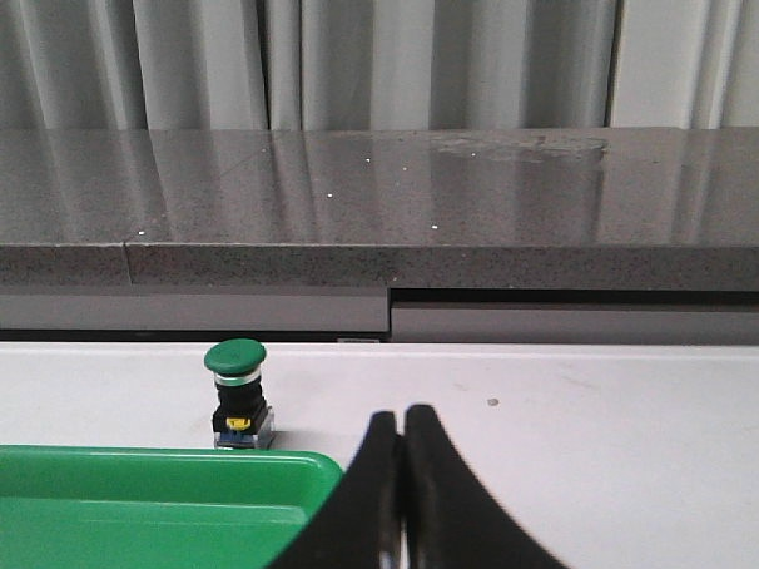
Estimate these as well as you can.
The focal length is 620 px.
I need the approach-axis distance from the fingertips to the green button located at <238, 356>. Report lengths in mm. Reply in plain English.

In the pointing direction, the distance still to close between the jaws and the green button located at <238, 356> is 250 millimetres.

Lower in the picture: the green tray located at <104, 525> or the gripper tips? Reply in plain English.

The green tray located at <104, 525> is lower in the picture.

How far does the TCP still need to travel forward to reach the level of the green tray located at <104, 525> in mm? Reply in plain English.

The axial distance from the jaws to the green tray located at <104, 525> is 191 millimetres.

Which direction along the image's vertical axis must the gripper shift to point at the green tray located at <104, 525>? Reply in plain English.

In my own camera frame, to point at the green tray located at <104, 525> I have to go down.

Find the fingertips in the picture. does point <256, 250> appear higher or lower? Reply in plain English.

In the picture, point <256, 250> appears higher than the fingertips.

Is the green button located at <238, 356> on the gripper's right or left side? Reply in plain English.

To center on the green button located at <238, 356>, the arm must translate left.

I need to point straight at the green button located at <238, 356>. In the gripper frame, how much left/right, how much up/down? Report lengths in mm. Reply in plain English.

The alignment correction needed for the green button located at <238, 356> in the gripper frame is 105 millimetres left and 107 millimetres down.

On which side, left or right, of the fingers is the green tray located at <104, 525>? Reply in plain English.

From the hand's current position, the green tray located at <104, 525> is to the left.

